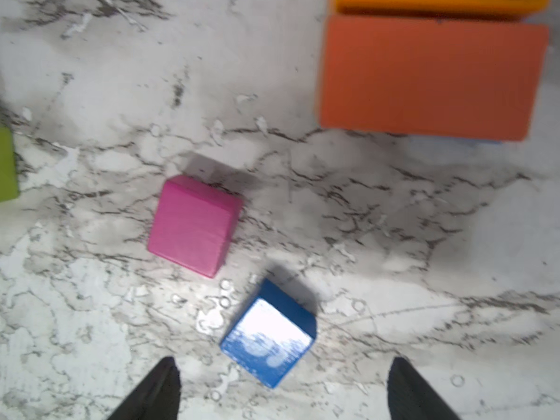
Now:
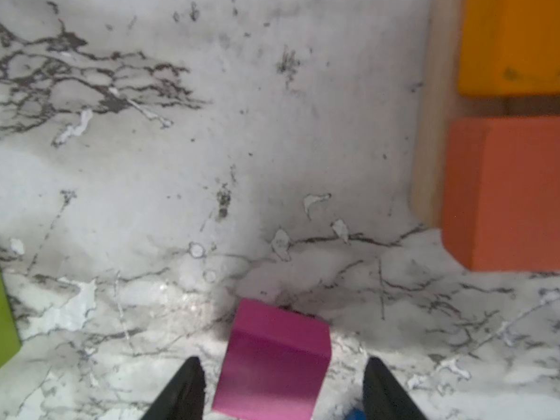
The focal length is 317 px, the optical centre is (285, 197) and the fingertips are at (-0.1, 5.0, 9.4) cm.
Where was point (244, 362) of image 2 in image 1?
[172, 213]
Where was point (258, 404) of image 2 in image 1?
[182, 246]
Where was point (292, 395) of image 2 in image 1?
[207, 241]
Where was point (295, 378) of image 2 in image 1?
[210, 229]
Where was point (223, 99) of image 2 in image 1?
[184, 13]
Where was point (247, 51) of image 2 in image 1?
out of view
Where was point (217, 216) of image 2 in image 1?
[172, 104]
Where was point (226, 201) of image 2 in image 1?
[180, 92]
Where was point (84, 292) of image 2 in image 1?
[70, 156]
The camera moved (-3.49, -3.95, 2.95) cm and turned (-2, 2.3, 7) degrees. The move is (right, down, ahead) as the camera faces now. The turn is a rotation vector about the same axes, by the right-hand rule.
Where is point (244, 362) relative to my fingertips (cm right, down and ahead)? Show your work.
In image 1: (172, 213)
Lens distortion: small
Without the rotation = (172, 213) rotated by (2, -2.3, -7) degrees = (160, 217)
Disparity in y = 217 - 362 = -145 px
Pixels from centre = 217 - 197 = 20 px
Depth = (focal length * move down - pixels from centre * move ahead) / disparity = (317 * (-3.95) - 20 * 2.95) / (-145) = (-1252.15 - 59) / (-145) = -1311.15 / (-145) = 9.0 cm
Right of the camera ≈ -1.2 cm
Down from the camera ≈ 4.4 cm
Offset = (right, down, depth) - fingertips = (-1.2, 4.4, 9.0) - (-0.1, 5.0, 9.4) = (-1.1, -0.6, -0.4) cm
If I closed now, would that point be between the fingertips? yes
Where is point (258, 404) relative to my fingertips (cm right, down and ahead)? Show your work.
In image 1: (182, 246)
Lens distortion: small
Without the rotation = (182, 246) rotated by (2, -2.3, -7) degrees = (175, 248)
Disparity in y = 248 - 404 = -156 px
Pixels from centre = 248 - 197 = 51 px
Depth = (focal length * move down - pixels from centre * move ahead) / disparity = (317 * (-3.95) - 51 * 2.95) / (-156) = (-1252.15 - 150.45) / (-156) = -1402.6 / (-156) = 9.0 cm
Right of the camera ≈ -0.8 cm
Down from the camera ≈ 5.5 cm
Offset = (right, down, depth) - fingertips = (-0.8, 5.5, 9.0) - (-0.1, 5.0, 9.4) = (-0.7, 0.5, -0.4) cm
If I closed now, would that point be between the fingertips? yes
